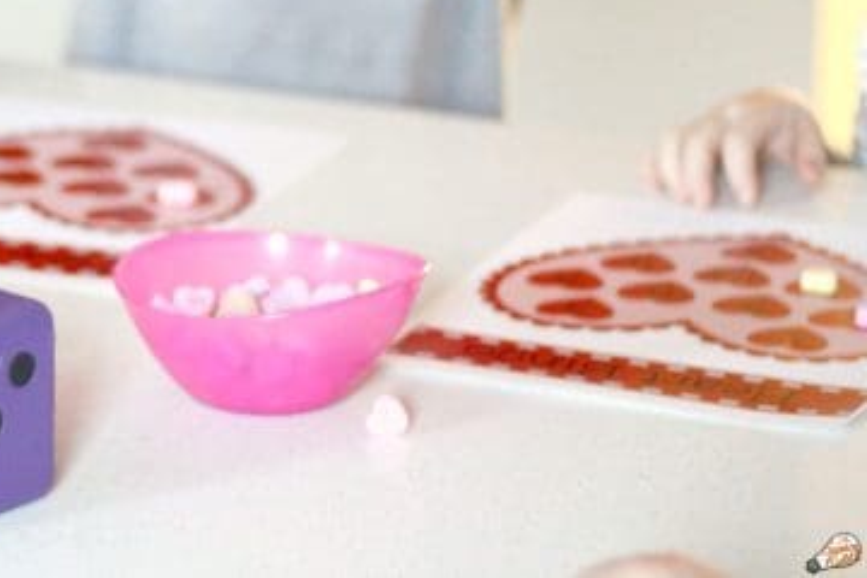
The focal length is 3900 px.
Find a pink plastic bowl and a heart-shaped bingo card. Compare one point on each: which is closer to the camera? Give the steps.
Pink plastic bowl: at (268, 340), depth ≈ 151.9 cm
Heart-shaped bingo card: at (37, 189), depth ≈ 178.9 cm
Comparison: 151.9 < 178.9
Closer to the camera: pink plastic bowl
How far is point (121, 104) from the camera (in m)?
1.931
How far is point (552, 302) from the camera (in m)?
1.658
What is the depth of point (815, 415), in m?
1.545
